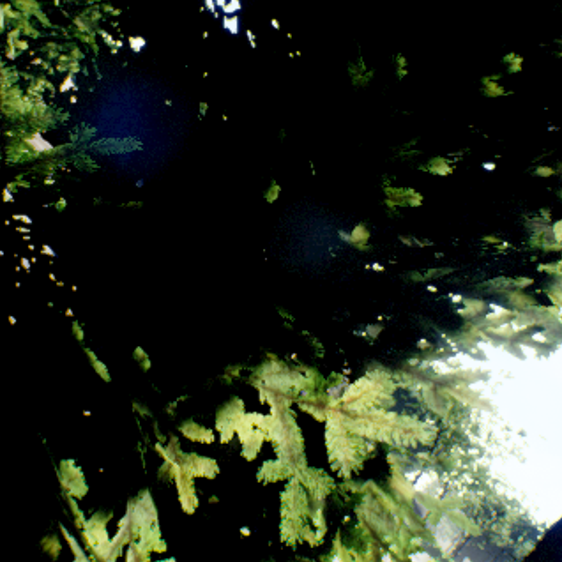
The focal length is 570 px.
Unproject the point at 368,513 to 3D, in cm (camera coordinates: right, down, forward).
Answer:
(53, 142, 392)

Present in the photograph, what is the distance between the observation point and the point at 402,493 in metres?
3.70

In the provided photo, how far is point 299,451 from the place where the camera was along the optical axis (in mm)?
2603

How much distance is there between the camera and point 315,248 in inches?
122

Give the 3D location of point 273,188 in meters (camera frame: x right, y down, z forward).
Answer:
(-0.04, -0.40, 2.35)

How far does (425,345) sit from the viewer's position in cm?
386

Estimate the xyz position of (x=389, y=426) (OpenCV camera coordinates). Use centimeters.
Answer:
(44, 58, 253)

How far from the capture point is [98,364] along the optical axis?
222 centimetres

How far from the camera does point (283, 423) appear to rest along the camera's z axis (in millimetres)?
2716

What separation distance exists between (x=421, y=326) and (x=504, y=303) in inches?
19.8

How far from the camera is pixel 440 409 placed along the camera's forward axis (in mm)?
3672

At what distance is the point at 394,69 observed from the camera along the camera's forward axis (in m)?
2.24

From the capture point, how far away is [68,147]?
1.82 m
